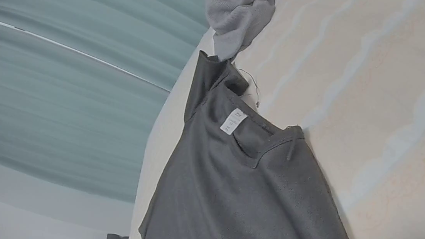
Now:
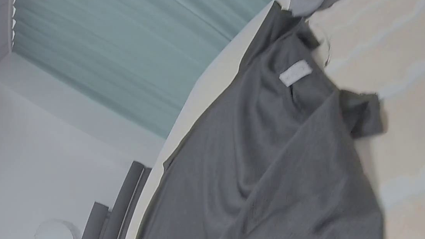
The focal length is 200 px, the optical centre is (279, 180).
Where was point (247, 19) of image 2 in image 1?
[180, 67]
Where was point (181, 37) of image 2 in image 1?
[122, 99]
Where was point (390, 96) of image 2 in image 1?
[314, 124]
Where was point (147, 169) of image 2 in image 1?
[124, 238]
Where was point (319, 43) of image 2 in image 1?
[247, 84]
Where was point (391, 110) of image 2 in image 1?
[317, 137]
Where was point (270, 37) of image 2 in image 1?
[204, 86]
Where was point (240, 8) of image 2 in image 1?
[171, 57]
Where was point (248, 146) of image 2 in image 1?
[212, 197]
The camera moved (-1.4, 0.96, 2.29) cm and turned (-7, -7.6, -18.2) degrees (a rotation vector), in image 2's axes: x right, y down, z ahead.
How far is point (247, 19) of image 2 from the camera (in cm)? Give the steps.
In image 1: (180, 67)
Lens distortion: too large to triangulate
Depth by eye: about 127.1 cm
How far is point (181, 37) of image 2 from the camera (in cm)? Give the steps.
In image 1: (122, 99)
Lens distortion: too large to triangulate
Depth by eye: about 137.6 cm
